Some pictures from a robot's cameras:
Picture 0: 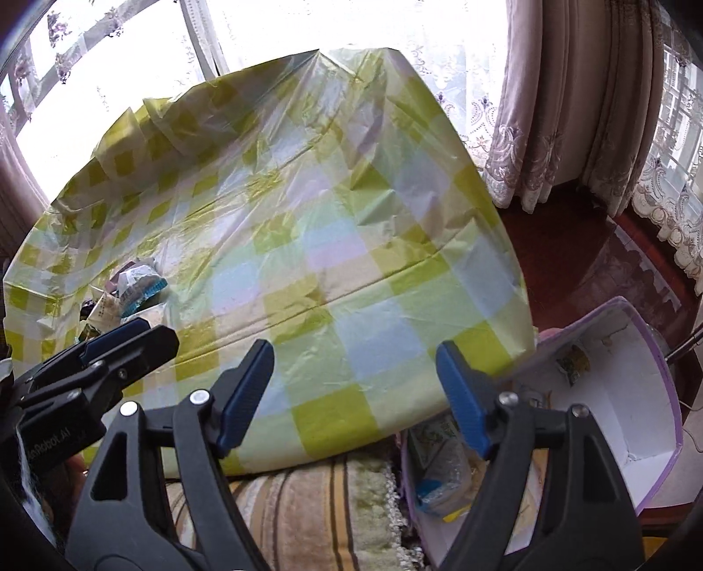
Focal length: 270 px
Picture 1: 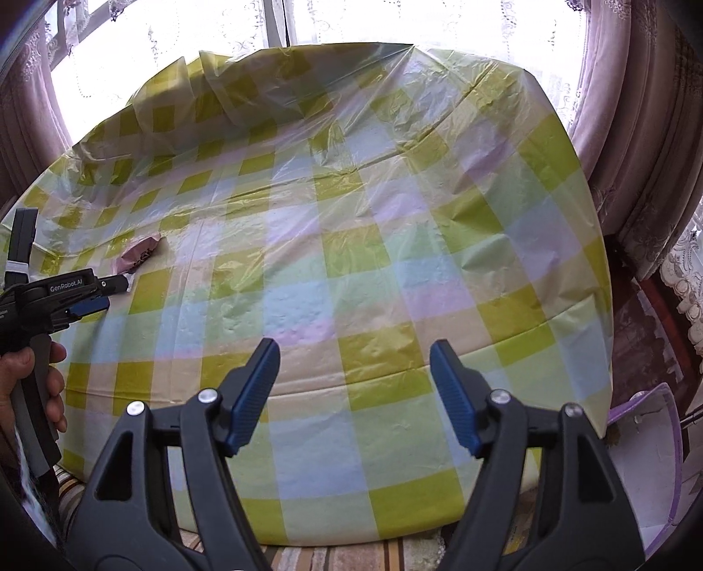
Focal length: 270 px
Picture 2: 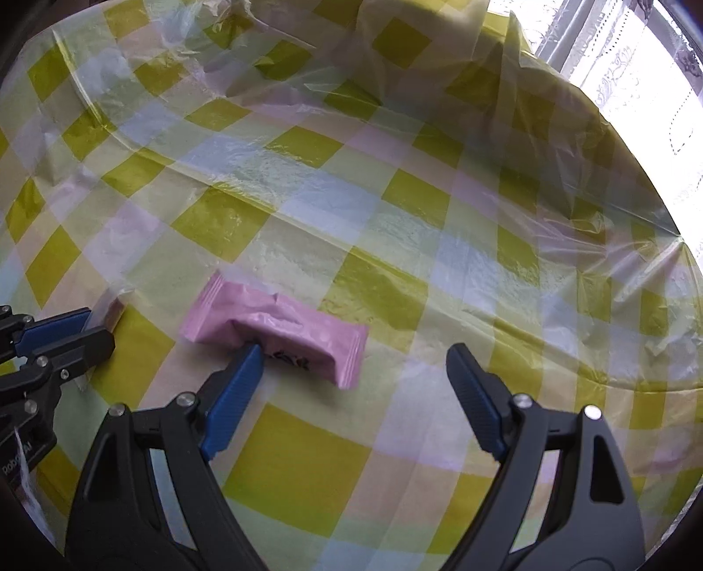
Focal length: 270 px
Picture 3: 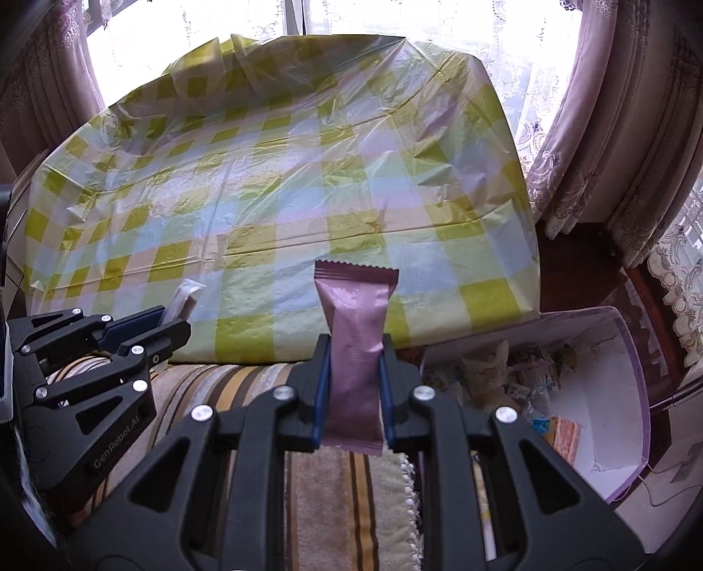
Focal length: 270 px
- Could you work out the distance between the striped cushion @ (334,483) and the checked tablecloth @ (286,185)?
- 328 millimeters
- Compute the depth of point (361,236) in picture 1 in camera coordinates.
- 255 millimeters
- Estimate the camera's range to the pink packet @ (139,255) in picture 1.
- 252 millimeters
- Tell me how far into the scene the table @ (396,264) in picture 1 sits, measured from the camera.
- 232 millimeters
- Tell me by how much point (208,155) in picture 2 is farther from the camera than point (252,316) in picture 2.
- 77 millimeters
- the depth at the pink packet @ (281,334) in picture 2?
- 110 millimeters
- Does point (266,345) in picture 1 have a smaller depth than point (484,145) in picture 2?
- yep
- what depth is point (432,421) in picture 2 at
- 127 millimeters
